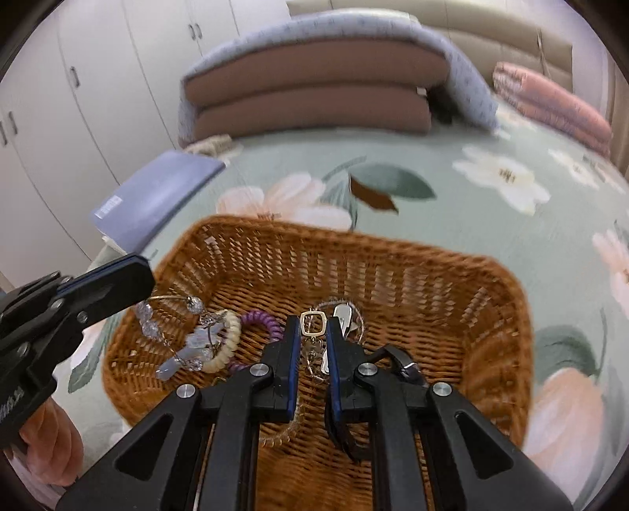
Compute the depth of the brown wicker basket at (491, 315) in camera coordinates.
About 0.129 m
Between the lilac box at (157, 197) and the brown wicker basket at (491, 315), how far is it?
About 0.480 m
Let me know the depth of the surface at (187, 256).
About 0.199 m
depth of the lilac box at (157, 197)
About 0.353 m
Report the depth value at the surface at (349, 162).
About 0.358 m
How far off is the surface at (330, 158) from whoever took this picture?
About 0.376 m
What is the depth value of the surface at (399, 241)?
About 0.159 m
Find the distance between the surface at (399, 241) and the surface at (294, 327).
About 0.096 m
